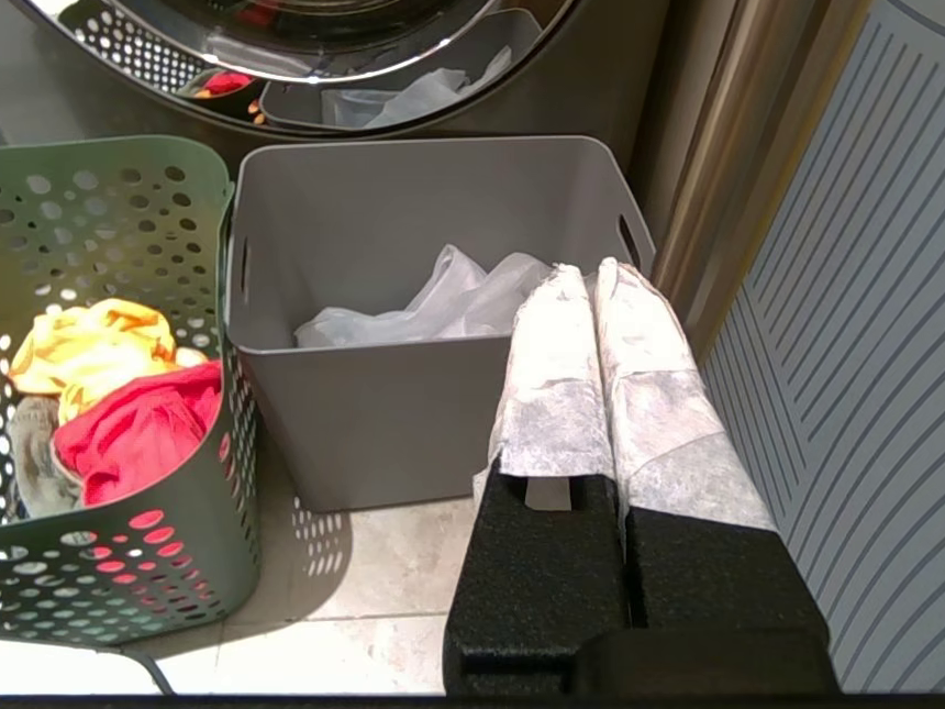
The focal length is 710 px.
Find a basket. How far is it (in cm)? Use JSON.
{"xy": [47, 215], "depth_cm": 66.6}
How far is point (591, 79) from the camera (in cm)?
69.8
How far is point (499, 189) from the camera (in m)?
0.753
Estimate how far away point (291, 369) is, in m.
0.533
